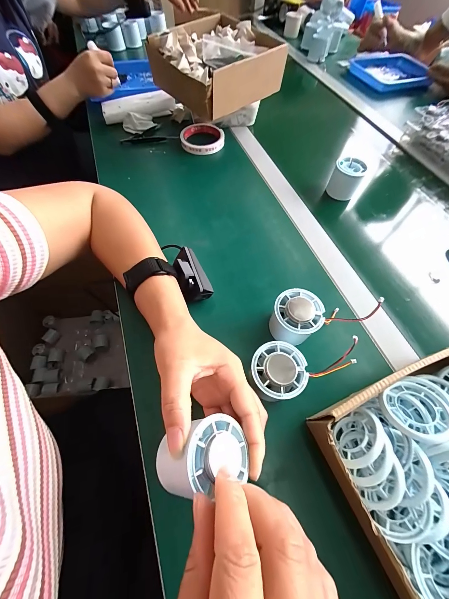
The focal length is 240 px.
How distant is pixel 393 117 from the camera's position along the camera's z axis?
720 millimetres

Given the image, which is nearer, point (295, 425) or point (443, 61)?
point (295, 425)

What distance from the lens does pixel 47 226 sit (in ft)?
0.916

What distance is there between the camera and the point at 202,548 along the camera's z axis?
4.92 inches

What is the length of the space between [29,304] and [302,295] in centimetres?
108.1

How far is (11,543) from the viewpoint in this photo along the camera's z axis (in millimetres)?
147

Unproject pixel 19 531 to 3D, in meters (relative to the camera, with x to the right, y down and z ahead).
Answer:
(-0.133, 0.149, 0.154)

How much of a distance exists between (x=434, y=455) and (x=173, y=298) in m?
0.275

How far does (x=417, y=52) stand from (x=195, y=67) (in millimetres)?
976

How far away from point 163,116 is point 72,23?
2.119 feet

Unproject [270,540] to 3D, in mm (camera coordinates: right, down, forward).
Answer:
(21, 112, 112)

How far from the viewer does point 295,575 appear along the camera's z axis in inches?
4.07

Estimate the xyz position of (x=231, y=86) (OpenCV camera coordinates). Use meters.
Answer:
(0.010, -0.352, 0.388)

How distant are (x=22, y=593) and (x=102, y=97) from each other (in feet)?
2.518

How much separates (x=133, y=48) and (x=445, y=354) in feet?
3.668

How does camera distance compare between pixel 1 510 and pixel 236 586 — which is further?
pixel 1 510

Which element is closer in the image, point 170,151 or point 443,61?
point 170,151

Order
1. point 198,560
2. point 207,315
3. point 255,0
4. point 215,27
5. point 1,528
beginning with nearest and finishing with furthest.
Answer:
point 198,560, point 1,528, point 207,315, point 215,27, point 255,0

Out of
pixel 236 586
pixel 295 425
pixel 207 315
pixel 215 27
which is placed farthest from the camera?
pixel 215 27

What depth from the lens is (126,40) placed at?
756mm

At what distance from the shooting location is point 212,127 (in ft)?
1.672

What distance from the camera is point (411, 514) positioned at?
19.8 cm

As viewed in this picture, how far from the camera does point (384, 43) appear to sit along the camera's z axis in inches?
28.33
